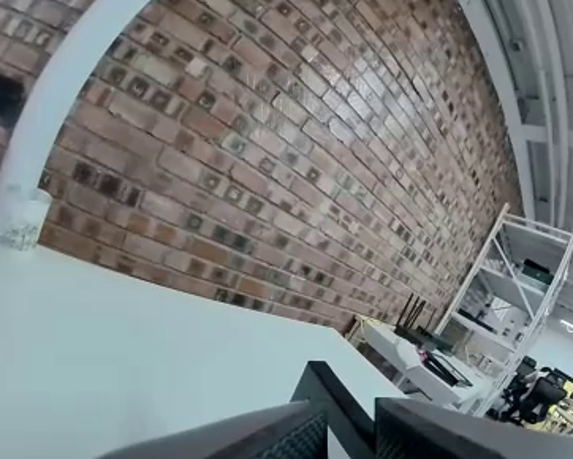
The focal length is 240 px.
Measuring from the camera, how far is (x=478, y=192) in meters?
1.28

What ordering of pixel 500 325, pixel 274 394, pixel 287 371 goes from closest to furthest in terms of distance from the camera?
pixel 274 394 < pixel 287 371 < pixel 500 325

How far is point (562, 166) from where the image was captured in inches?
47.03

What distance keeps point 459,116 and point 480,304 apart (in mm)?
1869

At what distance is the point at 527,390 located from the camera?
1.83 m

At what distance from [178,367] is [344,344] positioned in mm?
473

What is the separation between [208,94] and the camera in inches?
25.30

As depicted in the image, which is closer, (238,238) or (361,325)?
(238,238)

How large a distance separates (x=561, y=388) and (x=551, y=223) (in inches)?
90.53

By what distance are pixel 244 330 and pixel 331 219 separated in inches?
22.01

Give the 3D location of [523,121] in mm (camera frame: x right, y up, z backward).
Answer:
(1923, 1106, -1431)

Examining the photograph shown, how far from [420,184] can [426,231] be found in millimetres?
279

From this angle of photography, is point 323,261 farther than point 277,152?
Yes

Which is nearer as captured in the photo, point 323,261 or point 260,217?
point 260,217

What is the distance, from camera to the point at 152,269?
68.2cm

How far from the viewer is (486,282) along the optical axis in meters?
1.62

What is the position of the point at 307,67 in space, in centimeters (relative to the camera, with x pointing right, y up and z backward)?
(4.2, 51.1, -72.0)

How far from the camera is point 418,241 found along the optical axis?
1133mm

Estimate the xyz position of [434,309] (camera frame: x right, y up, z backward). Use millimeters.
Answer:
(1034, -541, -1400)

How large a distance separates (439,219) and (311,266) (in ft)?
2.69

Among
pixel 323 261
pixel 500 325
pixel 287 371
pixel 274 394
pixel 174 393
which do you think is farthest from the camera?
pixel 500 325

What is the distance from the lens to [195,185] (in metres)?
0.69

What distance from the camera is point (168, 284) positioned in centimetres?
70.8
